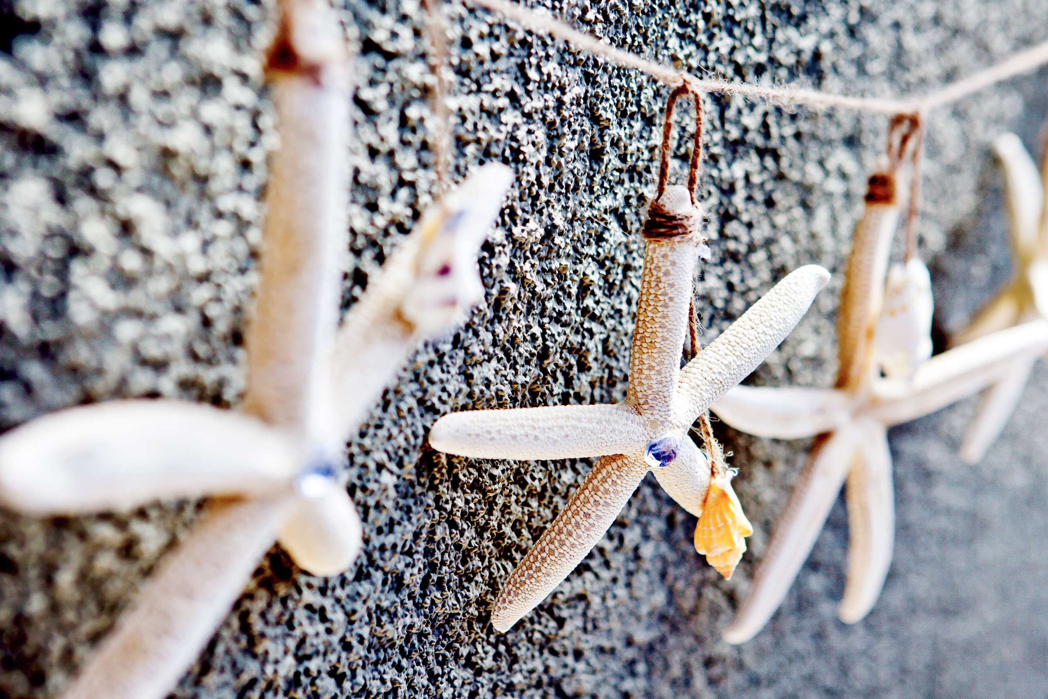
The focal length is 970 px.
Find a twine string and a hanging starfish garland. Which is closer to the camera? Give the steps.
Twine string: pixel (915, 187), depth ≈ 24.4 cm
Hanging starfish garland: pixel (643, 403), depth ≈ 18.3 cm
Comparison: 18.3 < 24.4
Answer: hanging starfish garland
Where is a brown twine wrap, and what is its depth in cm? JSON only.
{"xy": [670, 222], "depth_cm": 17.3}
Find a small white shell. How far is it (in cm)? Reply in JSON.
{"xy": [455, 251], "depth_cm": 14.6}
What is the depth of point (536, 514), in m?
0.218
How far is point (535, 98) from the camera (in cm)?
19.7
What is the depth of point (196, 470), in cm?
13.5
